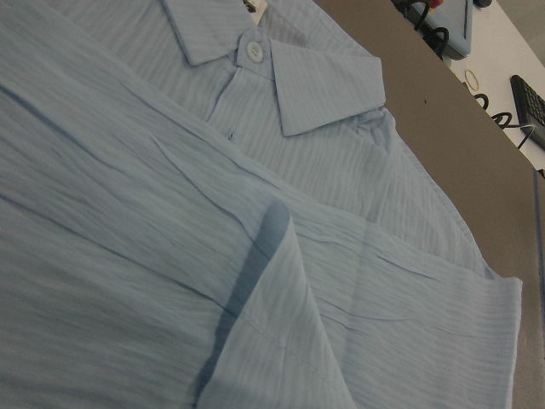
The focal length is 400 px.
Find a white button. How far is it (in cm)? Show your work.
Pixel: (254, 50)
Edge pixels: (250, 42), (260, 61)
Size in pixels = sqrt((260 - 250)^2 + (61 - 42)^2) = 21 px
True size ≈ 1.2 cm
Depth = focal length * true size / size in pixels = 400 * 1.2 / 21 = 22.9 cm
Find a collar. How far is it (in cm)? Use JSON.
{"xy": [324, 87], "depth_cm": 26.4}
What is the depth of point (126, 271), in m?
0.154
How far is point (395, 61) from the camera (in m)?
0.345
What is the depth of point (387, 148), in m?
0.286
